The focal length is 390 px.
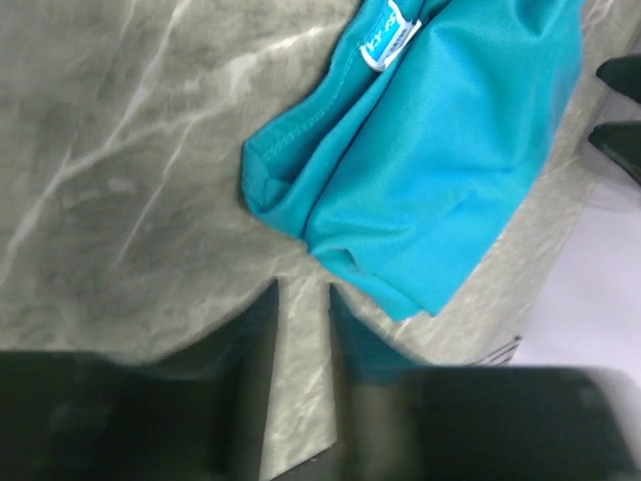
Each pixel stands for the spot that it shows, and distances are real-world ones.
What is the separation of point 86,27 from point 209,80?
0.038 metres

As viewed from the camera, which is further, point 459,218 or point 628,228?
point 628,228

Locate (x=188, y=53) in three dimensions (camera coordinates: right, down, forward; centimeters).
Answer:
(-4.2, -6.0, 12.4)

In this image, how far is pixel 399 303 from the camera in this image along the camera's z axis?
245mm

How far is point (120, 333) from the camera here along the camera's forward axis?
15.2cm

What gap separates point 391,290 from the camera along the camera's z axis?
22.9cm

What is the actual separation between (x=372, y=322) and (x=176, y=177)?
0.198 m

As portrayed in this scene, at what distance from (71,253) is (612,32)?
494mm

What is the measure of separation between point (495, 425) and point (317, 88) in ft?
0.492

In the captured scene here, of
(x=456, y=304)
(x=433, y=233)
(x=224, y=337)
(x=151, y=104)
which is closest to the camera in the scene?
(x=224, y=337)

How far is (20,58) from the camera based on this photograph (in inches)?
3.85

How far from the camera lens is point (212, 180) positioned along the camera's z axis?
0.494 ft

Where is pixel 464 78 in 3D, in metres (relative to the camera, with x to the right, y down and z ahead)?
(0.067, -0.076, 0.181)

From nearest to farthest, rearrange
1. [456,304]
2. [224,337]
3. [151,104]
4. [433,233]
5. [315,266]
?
[224,337]
[151,104]
[315,266]
[433,233]
[456,304]

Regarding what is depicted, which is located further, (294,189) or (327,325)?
(327,325)

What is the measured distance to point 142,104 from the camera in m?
0.122

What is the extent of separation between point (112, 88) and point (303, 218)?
0.287 ft

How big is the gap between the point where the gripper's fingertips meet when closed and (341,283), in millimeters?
96

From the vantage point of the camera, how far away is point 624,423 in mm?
30

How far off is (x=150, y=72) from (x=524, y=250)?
504 mm

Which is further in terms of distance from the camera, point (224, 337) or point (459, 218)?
point (459, 218)

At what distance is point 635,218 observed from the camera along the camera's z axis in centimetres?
63.6

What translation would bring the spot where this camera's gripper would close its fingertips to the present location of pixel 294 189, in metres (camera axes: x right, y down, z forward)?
(-0.004, -0.039, 0.011)

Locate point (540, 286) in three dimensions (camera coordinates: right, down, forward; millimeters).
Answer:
(389, 76, 684)

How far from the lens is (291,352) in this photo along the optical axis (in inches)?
9.38

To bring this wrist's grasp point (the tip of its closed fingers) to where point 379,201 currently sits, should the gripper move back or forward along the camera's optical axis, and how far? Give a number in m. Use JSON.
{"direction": "forward", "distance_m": 0.026}

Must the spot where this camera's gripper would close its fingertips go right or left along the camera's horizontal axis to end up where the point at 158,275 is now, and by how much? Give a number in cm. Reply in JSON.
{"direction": "left", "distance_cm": 5.6}
